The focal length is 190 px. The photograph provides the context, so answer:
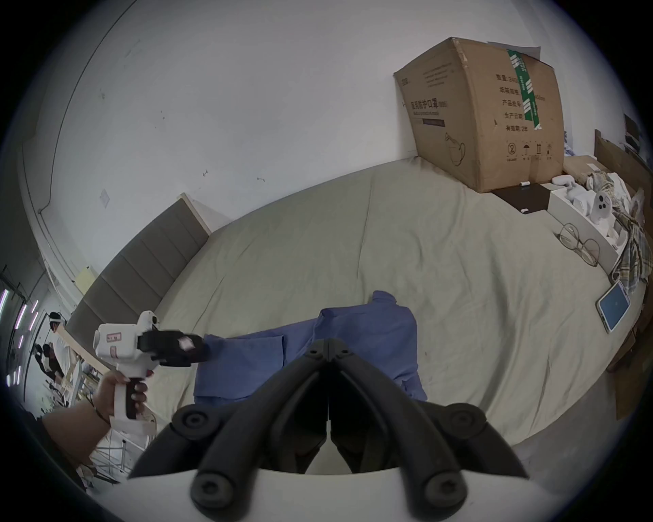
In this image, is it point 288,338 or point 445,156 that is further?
point 445,156

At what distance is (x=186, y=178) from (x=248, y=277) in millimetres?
1066

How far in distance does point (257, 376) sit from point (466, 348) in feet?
1.126

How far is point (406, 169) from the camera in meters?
0.785

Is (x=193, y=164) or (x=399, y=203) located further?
(x=193, y=164)

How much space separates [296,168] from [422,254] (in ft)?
3.002

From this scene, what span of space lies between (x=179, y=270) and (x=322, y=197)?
0.941 meters

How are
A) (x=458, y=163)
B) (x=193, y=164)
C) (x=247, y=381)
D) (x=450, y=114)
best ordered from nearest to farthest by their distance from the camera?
(x=247, y=381)
(x=450, y=114)
(x=458, y=163)
(x=193, y=164)

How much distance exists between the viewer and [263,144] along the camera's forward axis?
934 millimetres

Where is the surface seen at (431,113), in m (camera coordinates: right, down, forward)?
(0.424, -0.599, 0.553)

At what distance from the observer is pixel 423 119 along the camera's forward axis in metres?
0.648

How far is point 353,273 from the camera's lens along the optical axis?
16.46 inches

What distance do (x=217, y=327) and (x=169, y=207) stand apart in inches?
40.93

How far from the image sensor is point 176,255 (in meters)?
0.951

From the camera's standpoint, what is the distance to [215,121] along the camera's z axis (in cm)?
81.3

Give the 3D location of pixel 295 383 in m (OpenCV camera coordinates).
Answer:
(-0.012, 0.048, 0.066)

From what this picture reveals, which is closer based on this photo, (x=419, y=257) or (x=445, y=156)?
(x=419, y=257)

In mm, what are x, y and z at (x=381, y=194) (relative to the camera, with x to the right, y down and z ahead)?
(200, -245, 663)

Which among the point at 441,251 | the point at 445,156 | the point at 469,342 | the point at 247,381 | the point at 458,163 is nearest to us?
the point at 469,342

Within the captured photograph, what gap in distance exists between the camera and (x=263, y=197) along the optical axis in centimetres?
114.8

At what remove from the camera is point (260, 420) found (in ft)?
0.146

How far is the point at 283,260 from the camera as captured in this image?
0.562 metres

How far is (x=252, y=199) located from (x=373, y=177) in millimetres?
769
